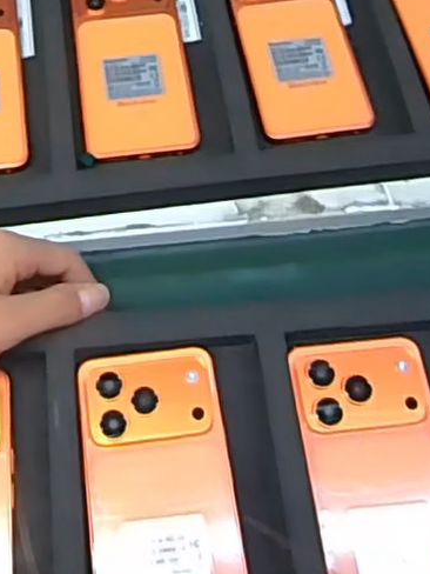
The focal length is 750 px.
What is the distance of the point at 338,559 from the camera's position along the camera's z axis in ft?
1.34

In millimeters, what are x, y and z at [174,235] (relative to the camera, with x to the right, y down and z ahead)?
(-27, -34, 490)

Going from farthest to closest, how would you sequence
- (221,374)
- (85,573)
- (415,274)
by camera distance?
(415,274)
(221,374)
(85,573)

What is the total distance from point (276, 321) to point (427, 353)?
0.280 feet

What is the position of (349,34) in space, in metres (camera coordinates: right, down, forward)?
(0.096, -0.179, 0.528)

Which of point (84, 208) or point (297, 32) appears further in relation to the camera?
point (297, 32)

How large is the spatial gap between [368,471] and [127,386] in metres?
0.13

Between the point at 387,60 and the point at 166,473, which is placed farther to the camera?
the point at 387,60

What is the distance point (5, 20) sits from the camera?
1.662 feet

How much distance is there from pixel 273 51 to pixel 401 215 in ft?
0.47

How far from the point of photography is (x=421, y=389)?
0.44 m

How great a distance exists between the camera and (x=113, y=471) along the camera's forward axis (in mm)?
410

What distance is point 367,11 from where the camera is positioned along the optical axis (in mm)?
533

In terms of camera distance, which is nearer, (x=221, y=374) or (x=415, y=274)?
(x=221, y=374)

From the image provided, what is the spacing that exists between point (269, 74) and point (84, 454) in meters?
0.28

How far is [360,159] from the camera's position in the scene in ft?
1.58

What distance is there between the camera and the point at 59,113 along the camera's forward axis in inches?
18.49

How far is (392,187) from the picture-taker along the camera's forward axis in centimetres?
50.8

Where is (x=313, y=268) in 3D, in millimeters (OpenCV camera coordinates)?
(63, -13, 502)

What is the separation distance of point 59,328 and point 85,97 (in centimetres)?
16.8

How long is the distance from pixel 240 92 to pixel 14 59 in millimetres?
158

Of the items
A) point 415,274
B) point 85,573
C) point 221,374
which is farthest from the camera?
point 415,274

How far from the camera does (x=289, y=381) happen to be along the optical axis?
428mm
